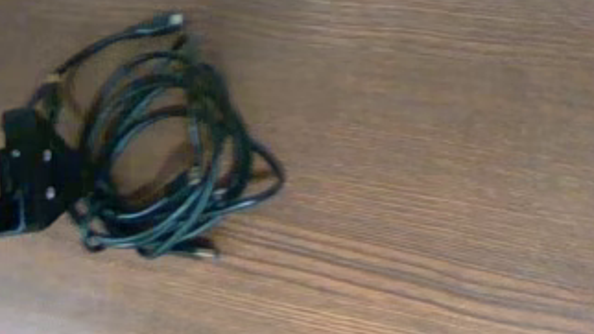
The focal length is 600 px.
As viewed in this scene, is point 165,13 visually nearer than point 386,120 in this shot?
No

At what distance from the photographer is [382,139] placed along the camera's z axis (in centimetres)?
40.7

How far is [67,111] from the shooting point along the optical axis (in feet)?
1.542

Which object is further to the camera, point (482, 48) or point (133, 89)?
point (133, 89)

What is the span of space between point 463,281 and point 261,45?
0.727ft

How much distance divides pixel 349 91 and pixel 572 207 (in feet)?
0.545

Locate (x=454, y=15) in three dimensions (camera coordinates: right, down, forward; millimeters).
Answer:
(112, -107, 418)

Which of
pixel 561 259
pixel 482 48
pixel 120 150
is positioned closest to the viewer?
pixel 561 259

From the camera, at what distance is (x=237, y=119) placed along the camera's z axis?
1.400ft

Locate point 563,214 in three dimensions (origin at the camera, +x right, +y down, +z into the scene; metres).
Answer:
(0.168, 0.030, 0.369)

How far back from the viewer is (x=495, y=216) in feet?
1.241

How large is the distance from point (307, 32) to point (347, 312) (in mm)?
202

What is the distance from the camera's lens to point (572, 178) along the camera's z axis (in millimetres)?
373

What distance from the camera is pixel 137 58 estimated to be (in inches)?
18.26

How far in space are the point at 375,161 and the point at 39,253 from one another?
25.3cm

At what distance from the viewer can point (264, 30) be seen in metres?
0.449

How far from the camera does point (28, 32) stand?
49.8 centimetres

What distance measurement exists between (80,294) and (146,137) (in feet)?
0.396

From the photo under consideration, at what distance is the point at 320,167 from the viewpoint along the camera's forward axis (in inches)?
16.25

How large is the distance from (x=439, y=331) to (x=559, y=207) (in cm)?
10.9

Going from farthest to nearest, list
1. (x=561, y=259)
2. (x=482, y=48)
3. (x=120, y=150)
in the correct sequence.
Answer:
(x=120, y=150) → (x=482, y=48) → (x=561, y=259)

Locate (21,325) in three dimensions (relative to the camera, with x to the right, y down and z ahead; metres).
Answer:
(-0.195, 0.112, 0.434)
